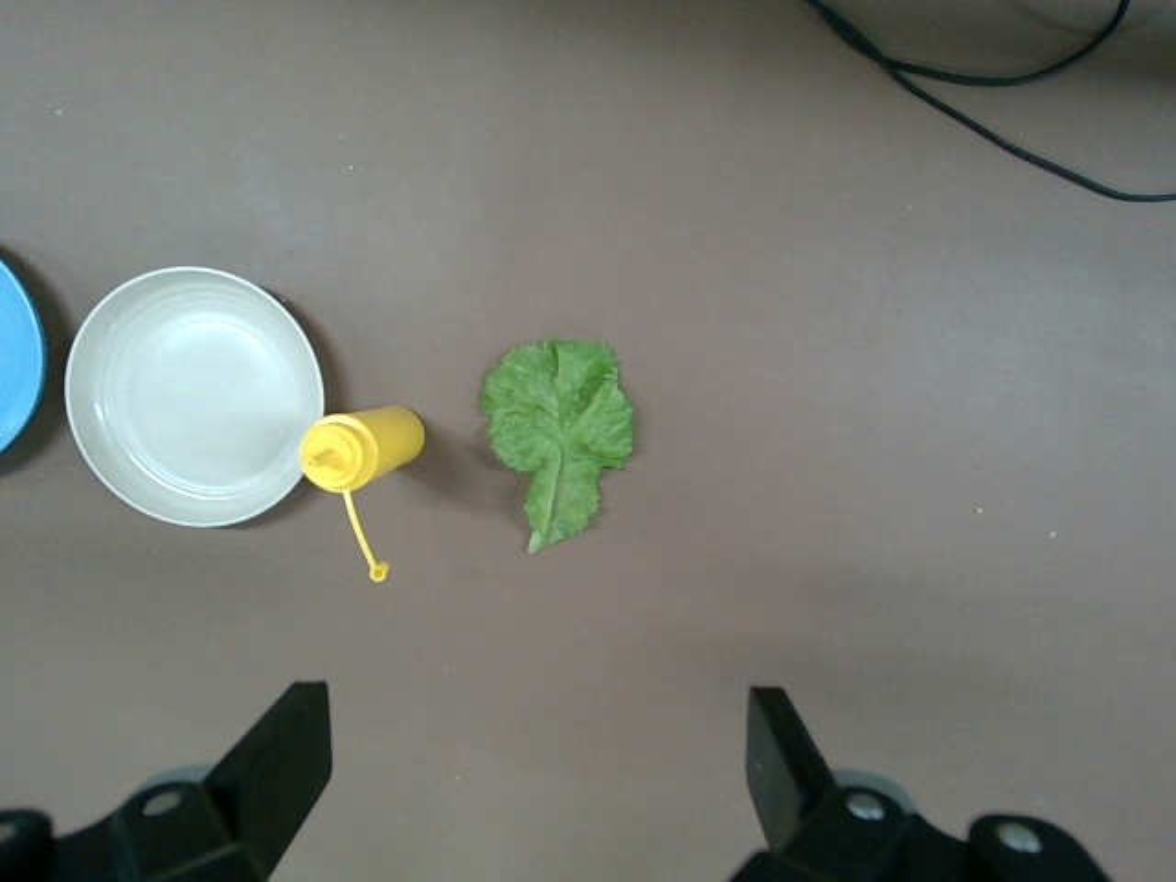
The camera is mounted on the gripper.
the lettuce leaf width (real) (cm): 11
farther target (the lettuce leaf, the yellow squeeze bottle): lettuce leaf
